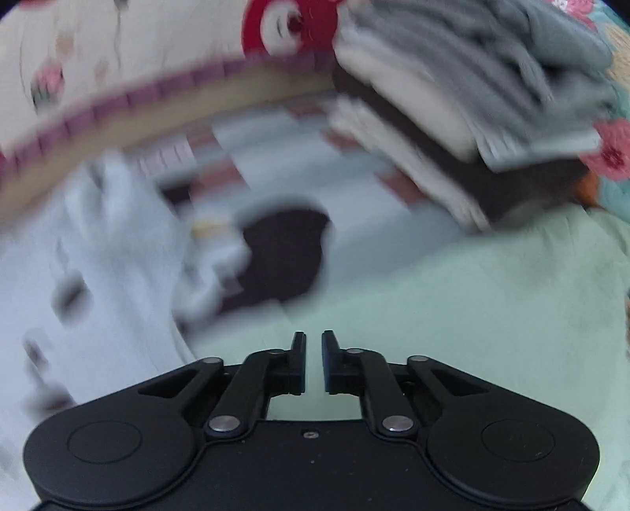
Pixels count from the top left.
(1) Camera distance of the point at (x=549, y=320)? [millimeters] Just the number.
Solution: 181
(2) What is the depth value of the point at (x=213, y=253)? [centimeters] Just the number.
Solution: 26.1
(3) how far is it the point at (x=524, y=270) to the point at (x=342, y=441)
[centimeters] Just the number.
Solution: 24.6
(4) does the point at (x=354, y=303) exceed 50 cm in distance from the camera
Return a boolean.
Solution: False
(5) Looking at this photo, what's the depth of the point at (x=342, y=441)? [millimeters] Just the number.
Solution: 51
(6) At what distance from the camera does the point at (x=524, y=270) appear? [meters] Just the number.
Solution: 0.211
